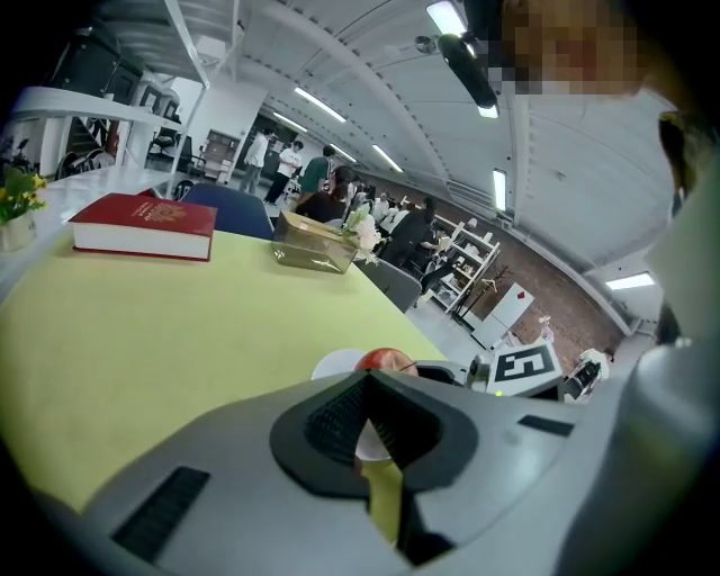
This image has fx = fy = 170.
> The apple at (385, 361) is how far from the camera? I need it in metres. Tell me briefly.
The apple at (385, 361) sits about 0.2 m away.
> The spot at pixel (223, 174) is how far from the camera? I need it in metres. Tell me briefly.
The spot at pixel (223, 174) sits about 3.1 m away.
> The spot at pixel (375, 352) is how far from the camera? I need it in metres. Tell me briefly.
The spot at pixel (375, 352) sits about 0.2 m away.
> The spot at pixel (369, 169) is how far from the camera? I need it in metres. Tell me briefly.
The spot at pixel (369, 169) sits about 4.9 m away.
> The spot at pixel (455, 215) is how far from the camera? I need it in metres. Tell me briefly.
The spot at pixel (455, 215) sits about 3.9 m away.
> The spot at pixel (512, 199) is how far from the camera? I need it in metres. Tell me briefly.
The spot at pixel (512, 199) sits about 2.4 m away.
